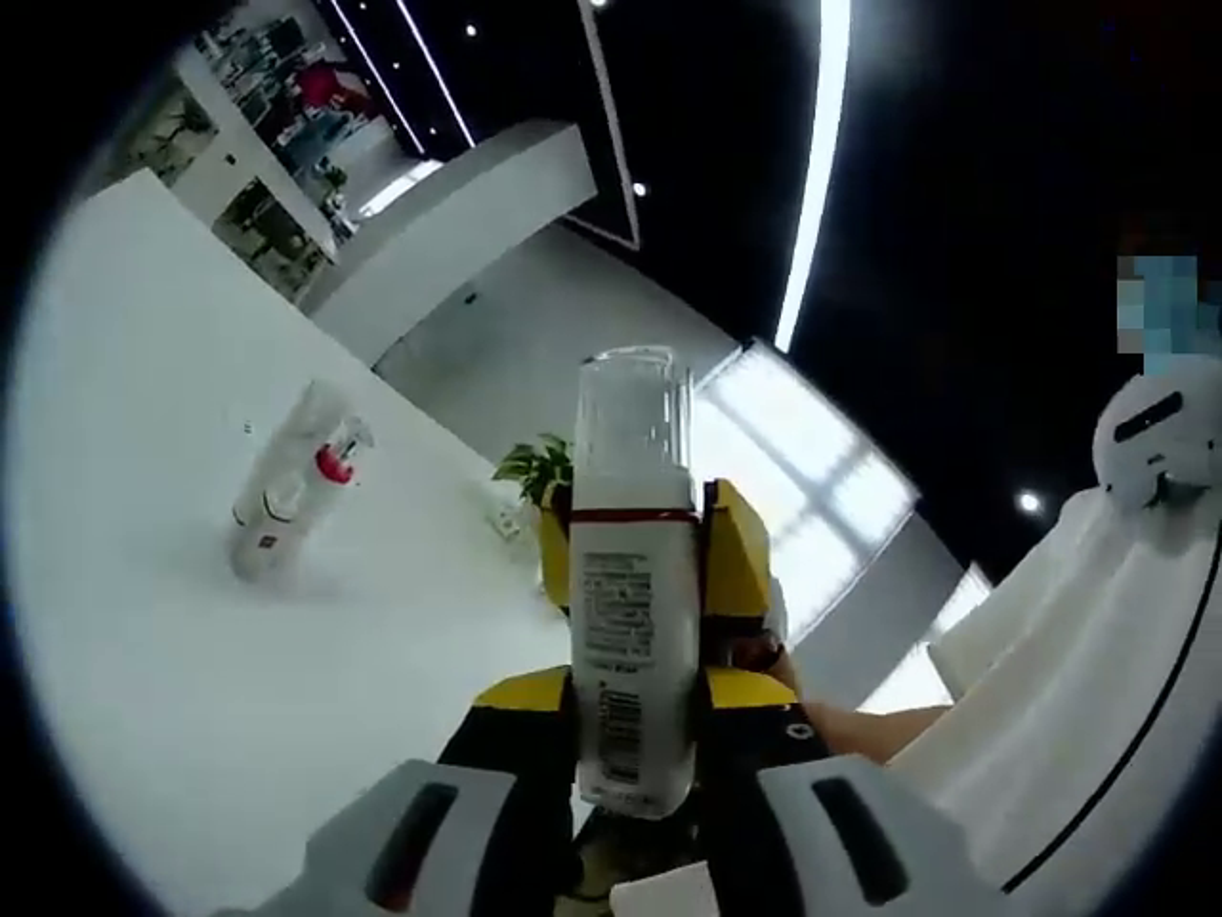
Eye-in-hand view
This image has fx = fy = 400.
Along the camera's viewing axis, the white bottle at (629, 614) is 9.0 centimetres out.
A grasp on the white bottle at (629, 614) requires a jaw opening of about 3.1 centimetres.
